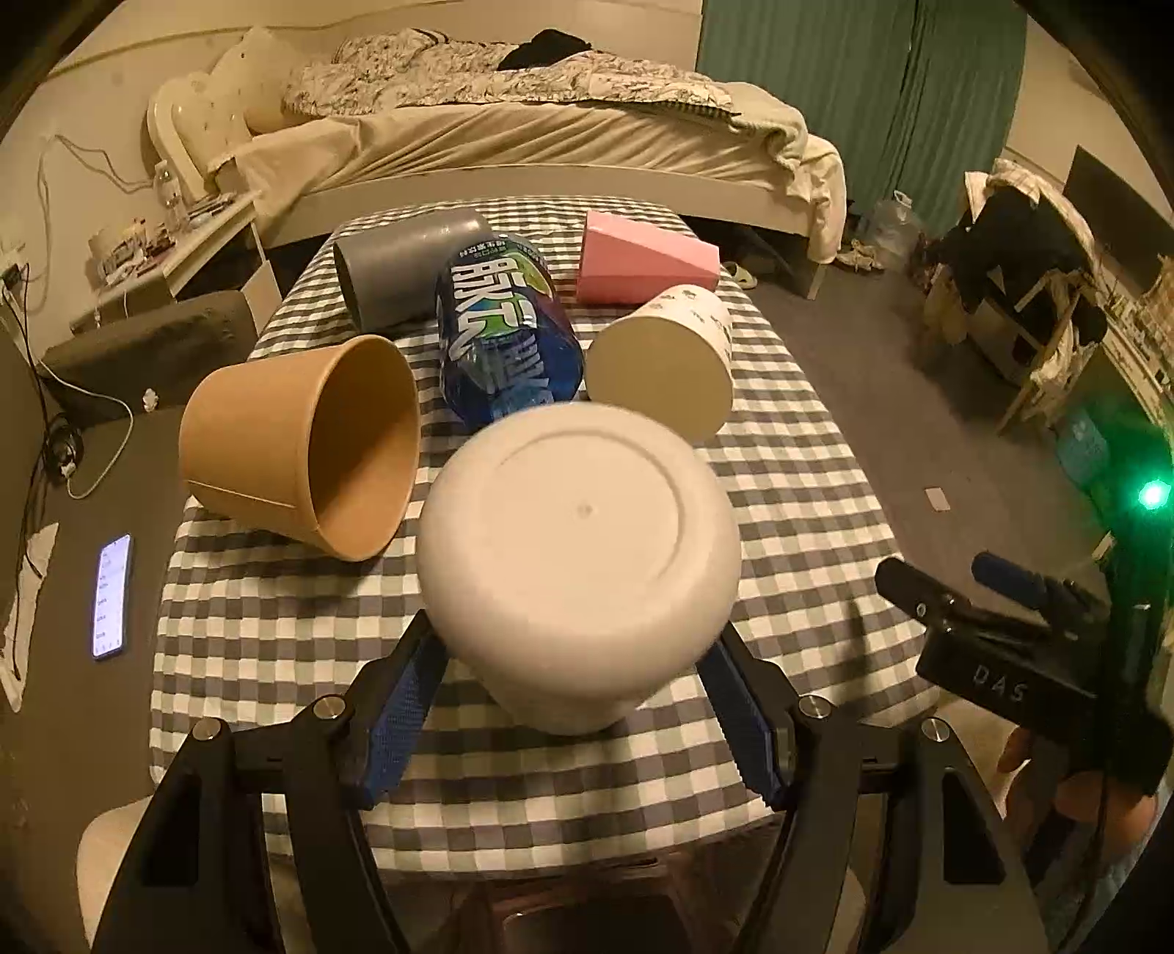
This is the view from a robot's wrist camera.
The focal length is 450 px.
Question: For the log: distance between the pink box located at (638, 257) and the patterned white cup located at (668, 360)?
Answer: It's about 12.1 cm.

Question: Does the plain white cup located at (579, 558) measure less than 20 cm from side to side?
Answer: Yes

Question: Calculate the distance from the plain white cup located at (579, 558) to the checked table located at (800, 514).
Answer: Around 17.4 cm.

Question: From the camera, how far is the patterned white cup located at (668, 360)?
Answer: The camera is 19.1 cm from the patterned white cup located at (668, 360).

Question: Is the blue bottle or is the plain white cup located at (579, 558) the farther one from the camera?
Answer: It's the blue bottle.

